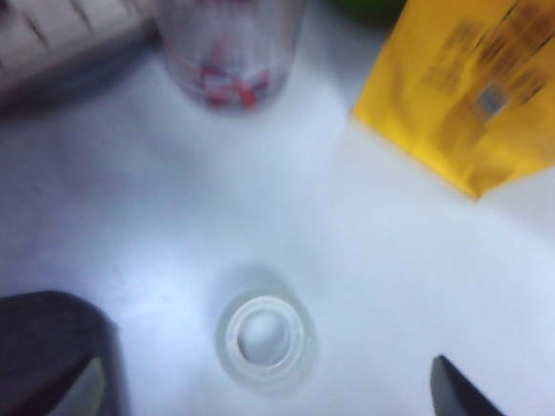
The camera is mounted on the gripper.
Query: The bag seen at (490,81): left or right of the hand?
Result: Right.
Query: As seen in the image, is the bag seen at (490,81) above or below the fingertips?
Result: In the image, the bag seen at (490,81) is above the fingertips.
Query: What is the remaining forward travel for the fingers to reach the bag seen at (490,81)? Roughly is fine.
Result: About 13 centimeters.
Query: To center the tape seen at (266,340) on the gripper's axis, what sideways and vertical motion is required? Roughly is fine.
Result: 1 centimeter to the left, 9 centimeters down.
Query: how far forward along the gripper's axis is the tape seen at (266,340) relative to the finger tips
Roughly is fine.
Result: About 9 centimeters.
